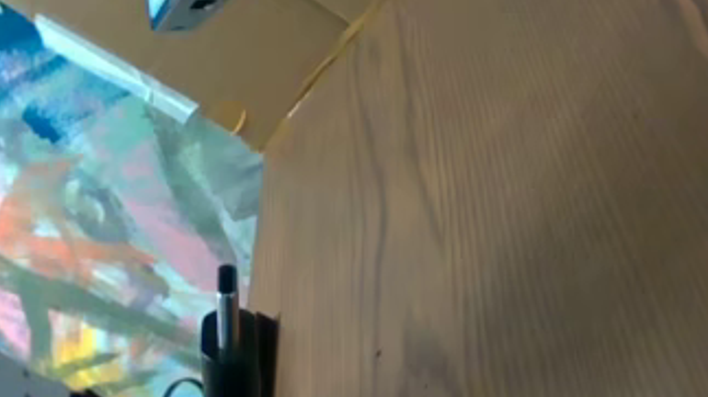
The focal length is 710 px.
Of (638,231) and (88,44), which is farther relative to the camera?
(88,44)

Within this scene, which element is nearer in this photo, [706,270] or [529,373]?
[706,270]

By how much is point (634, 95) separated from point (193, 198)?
74.1 cm

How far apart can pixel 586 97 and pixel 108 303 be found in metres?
0.94

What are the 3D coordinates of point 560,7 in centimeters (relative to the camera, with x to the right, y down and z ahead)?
(13.4, -12.8, 51.7)

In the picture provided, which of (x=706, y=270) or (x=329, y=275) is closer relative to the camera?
(x=706, y=270)

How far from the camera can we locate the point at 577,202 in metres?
0.40

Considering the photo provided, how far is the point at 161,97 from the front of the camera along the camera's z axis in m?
0.92

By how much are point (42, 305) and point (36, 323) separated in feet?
0.17

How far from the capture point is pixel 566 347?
35.9cm

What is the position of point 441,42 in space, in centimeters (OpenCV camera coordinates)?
(7.2, -13.4, 64.9)

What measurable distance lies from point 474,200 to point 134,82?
576 mm

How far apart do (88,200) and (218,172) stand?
20.8cm

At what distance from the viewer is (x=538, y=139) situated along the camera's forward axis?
0.46 metres

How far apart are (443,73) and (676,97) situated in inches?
9.80

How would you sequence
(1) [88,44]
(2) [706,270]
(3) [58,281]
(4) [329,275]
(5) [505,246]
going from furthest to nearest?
(3) [58,281], (1) [88,44], (4) [329,275], (5) [505,246], (2) [706,270]

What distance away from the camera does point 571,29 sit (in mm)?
493

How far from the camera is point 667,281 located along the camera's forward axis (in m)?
0.33

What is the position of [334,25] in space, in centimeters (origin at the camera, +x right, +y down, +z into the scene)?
(-2.7, -20.5, 86.6)

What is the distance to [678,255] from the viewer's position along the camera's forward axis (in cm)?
33.6

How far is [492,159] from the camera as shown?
492 millimetres

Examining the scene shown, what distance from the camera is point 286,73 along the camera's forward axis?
909mm

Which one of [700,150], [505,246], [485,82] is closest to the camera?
[700,150]
